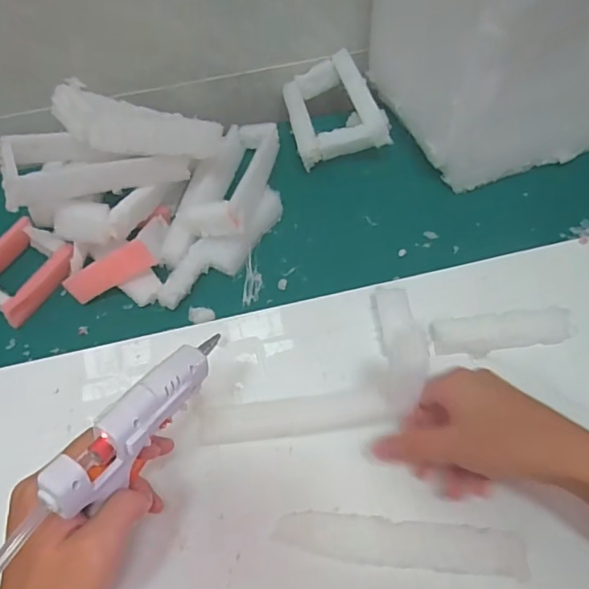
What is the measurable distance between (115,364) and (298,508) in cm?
20.0

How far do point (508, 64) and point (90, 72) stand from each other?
43.9 cm

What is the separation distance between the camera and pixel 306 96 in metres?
0.637

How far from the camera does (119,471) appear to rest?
290mm

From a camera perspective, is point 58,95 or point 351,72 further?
point 351,72

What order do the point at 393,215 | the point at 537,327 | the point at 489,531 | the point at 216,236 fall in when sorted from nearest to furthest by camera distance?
the point at 489,531
the point at 537,327
the point at 216,236
the point at 393,215

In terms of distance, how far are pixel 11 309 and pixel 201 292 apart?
6.73 inches

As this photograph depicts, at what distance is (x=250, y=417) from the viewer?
41.3 centimetres

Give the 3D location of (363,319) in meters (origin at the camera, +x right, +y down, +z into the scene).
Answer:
(0.062, 0.023, 0.457)

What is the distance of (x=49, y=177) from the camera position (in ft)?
1.446

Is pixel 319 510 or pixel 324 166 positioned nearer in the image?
pixel 319 510

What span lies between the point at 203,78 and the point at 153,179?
0.194 meters

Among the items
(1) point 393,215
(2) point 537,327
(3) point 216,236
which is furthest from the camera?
(1) point 393,215

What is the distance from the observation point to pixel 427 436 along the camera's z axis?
35.2 centimetres

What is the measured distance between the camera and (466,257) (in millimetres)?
515

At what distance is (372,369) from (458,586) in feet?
0.544

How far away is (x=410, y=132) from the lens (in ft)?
1.936

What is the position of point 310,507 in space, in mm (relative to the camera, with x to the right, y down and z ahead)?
(12, 157, 375)

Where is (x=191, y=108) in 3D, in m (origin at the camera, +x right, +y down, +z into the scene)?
(-0.128, -0.231, 0.631)

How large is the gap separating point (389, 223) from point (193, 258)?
210mm

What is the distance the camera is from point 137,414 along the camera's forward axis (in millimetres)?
290

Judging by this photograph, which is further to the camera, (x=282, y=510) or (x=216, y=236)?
(x=216, y=236)

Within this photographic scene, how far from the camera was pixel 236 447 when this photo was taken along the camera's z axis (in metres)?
0.399
